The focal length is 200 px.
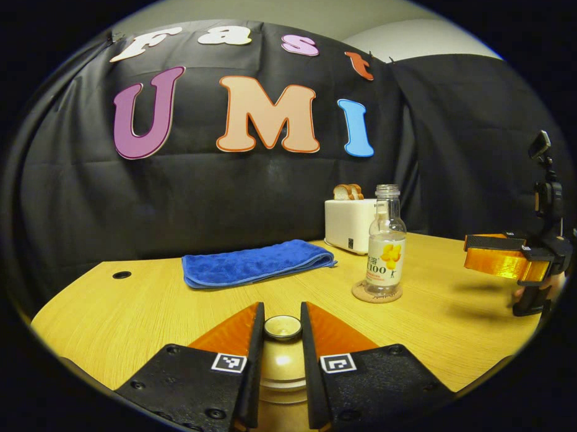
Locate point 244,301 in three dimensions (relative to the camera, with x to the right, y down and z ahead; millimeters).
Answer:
(-73, 163, 299)

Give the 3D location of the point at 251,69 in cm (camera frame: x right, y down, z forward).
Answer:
(-12.7, -60.2, 51.8)

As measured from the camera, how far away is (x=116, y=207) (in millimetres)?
429

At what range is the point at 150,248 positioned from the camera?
49.3 centimetres

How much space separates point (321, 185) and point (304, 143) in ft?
0.567

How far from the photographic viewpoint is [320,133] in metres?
0.640

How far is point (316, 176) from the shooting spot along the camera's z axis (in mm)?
654

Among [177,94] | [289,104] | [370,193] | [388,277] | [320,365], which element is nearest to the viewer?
[320,365]

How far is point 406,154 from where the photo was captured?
0.699m

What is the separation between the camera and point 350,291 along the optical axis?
1.013 ft

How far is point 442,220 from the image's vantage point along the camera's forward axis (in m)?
0.648

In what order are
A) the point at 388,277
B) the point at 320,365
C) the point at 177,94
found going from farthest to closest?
the point at 177,94
the point at 388,277
the point at 320,365

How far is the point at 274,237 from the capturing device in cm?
63.6

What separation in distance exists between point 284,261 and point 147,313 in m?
0.312

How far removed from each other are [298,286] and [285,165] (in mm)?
423

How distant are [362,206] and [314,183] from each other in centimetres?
22.4

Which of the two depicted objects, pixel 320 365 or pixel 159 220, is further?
pixel 159 220

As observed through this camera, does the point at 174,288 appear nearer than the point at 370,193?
Yes

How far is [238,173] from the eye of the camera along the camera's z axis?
56.2 cm

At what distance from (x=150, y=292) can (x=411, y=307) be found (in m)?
0.464

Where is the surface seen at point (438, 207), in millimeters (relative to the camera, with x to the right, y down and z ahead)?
(634, -41, 662)

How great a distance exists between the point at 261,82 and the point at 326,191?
508 millimetres

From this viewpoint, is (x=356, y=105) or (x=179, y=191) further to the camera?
(x=356, y=105)
